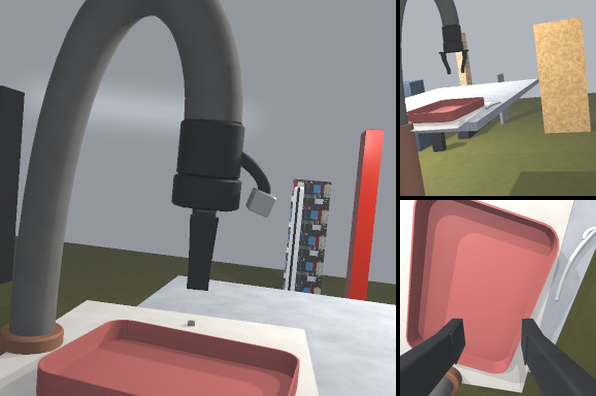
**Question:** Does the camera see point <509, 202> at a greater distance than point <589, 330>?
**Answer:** Nope

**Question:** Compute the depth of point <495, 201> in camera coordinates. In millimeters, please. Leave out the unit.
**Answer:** 191

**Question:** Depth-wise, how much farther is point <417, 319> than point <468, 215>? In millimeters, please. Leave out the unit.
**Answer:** 66

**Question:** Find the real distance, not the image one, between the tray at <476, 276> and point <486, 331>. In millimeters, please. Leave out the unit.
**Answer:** 116

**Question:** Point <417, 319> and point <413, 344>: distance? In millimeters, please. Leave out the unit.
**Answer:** 51

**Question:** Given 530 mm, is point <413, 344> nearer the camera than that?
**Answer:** Yep

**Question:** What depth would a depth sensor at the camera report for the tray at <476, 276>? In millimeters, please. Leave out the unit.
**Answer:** 227

